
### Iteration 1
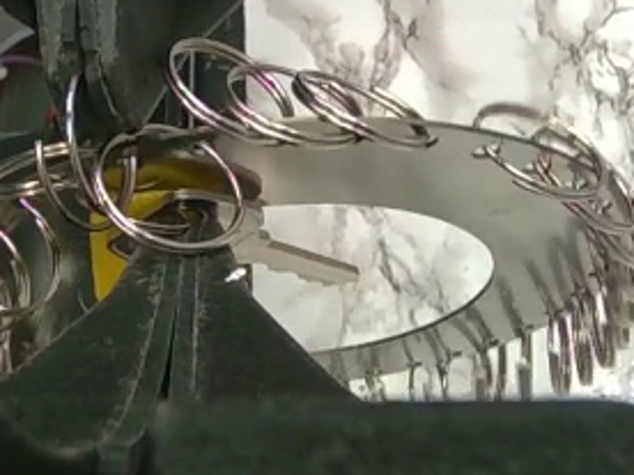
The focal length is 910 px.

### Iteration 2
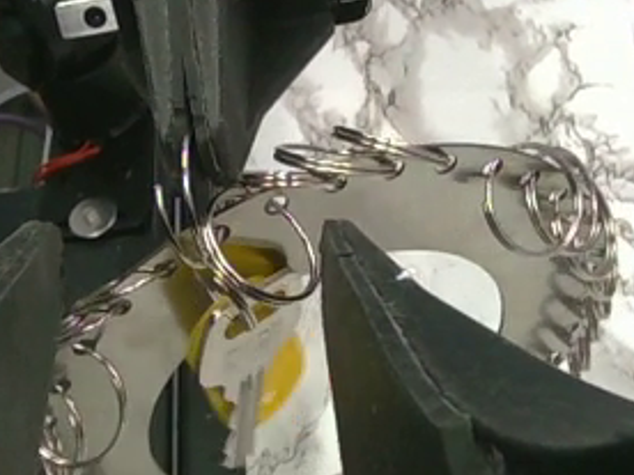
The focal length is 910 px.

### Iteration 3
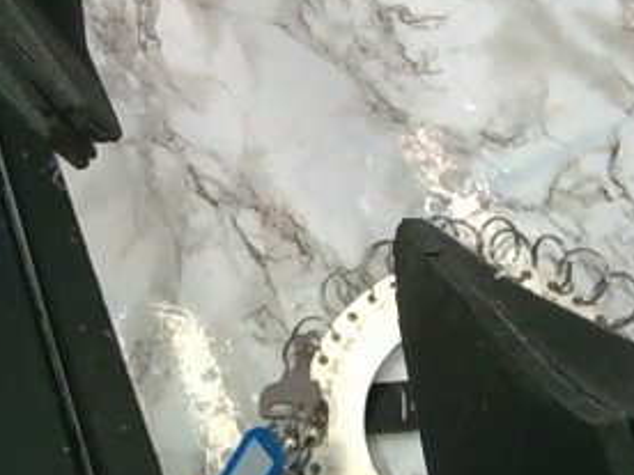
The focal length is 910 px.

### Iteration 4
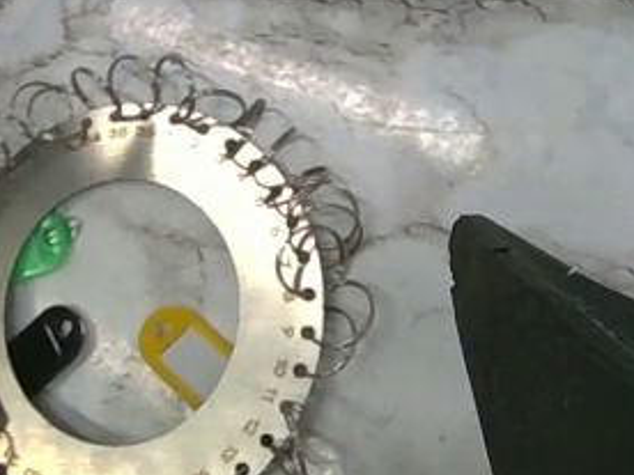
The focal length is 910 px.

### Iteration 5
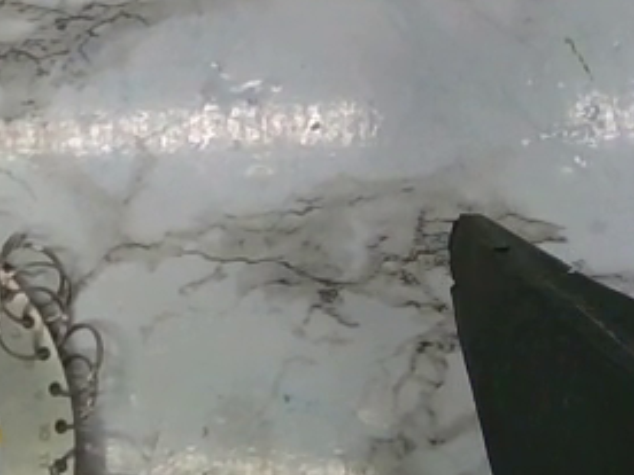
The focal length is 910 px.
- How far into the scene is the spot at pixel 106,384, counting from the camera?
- Around 28.5 centimeters.
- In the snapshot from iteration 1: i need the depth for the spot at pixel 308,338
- Around 43.5 centimeters.
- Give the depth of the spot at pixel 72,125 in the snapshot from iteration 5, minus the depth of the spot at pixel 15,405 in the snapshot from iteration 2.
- 17.4 centimeters.
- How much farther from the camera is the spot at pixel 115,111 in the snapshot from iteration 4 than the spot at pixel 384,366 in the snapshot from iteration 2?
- 21.7 centimeters.
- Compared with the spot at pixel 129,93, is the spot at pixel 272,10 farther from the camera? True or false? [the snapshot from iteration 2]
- False.
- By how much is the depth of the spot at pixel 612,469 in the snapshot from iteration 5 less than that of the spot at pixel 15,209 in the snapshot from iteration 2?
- 46.0 centimeters.
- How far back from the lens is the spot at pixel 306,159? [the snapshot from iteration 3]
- Around 44.8 centimeters.
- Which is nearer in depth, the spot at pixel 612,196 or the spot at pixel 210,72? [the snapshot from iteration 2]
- The spot at pixel 210,72.
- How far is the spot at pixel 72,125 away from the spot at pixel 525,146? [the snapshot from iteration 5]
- Around 14.0 centimeters.
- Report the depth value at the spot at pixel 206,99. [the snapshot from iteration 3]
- Around 47.8 centimeters.
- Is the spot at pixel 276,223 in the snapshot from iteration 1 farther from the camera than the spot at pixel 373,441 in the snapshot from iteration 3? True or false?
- True.
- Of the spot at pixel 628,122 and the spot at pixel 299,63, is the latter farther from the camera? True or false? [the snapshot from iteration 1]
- True.
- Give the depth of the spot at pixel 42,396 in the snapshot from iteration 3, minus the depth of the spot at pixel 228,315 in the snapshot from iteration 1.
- 33.7 centimeters.
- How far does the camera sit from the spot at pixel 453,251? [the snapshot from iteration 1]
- Around 44.3 centimeters.
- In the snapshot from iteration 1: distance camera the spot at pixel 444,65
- Around 50.6 centimeters.
